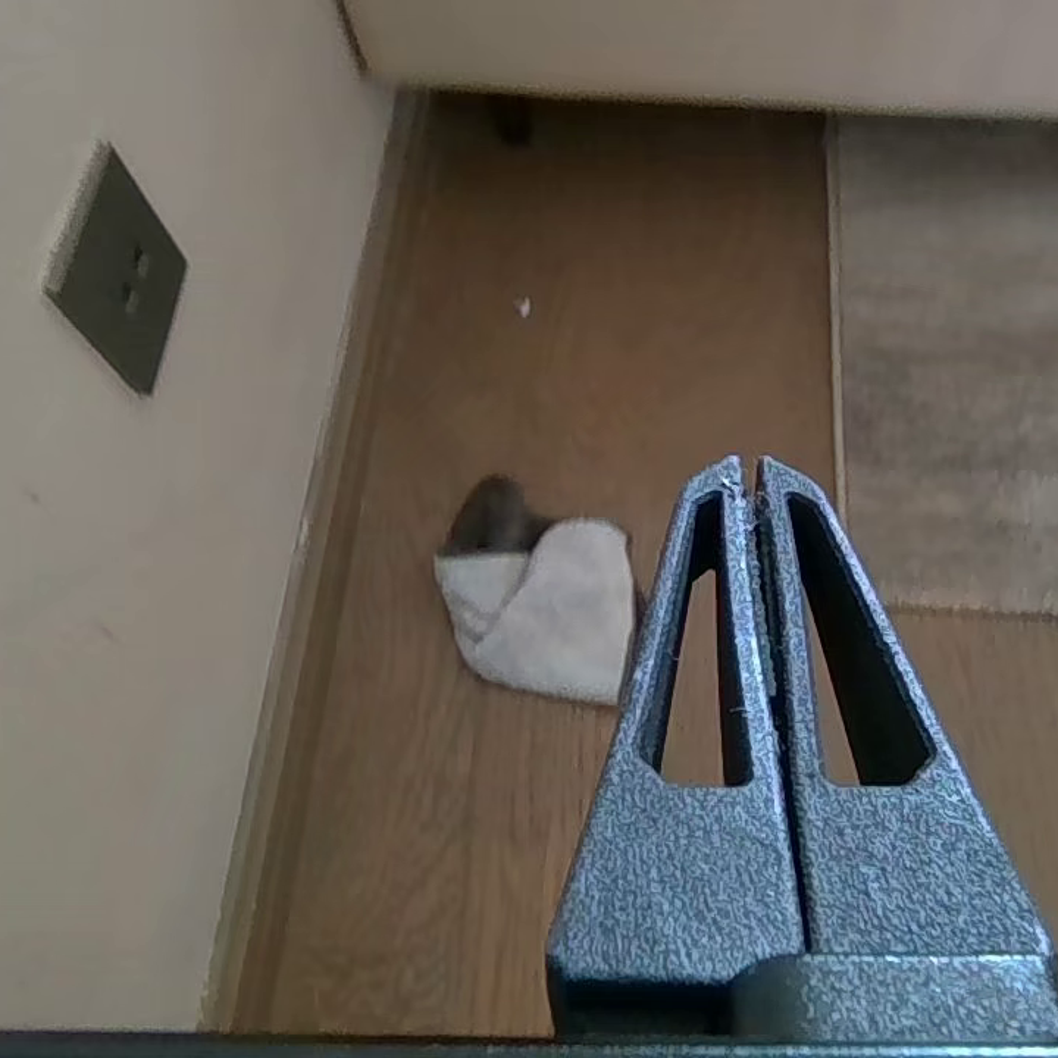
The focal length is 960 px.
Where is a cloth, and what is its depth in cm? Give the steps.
Location: (541, 610)
Edge pixels: (512, 688), (552, 519)
Span in the image = sqrt((552 - 512)**2 + (688 - 519)**2) = 174 px
Physical span ~ 13.9 cm
Depth = focal length * physical span / span in the image = 960 * 13.9 / 174 = 76.7 cm
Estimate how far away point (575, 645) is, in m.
0.742
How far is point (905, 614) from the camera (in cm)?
78.0
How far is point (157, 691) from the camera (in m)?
0.514
